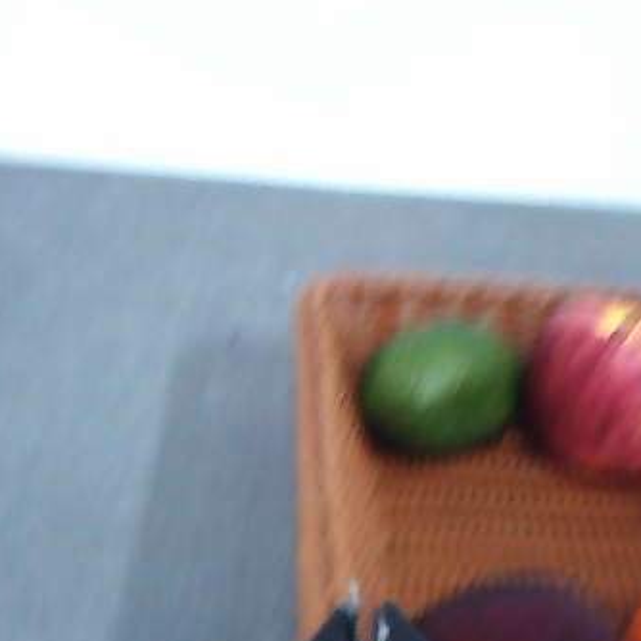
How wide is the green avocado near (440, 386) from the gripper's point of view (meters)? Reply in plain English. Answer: The real-world width of the green avocado near (440, 386) is close to 0.070 meters.
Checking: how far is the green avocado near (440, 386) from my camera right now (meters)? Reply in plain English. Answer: The green avocado near (440, 386) appears at a camera distance of 0.352 meters.
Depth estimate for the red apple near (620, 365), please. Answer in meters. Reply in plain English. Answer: From the lens, the red apple near (620, 365) is about 0.346 meters away.
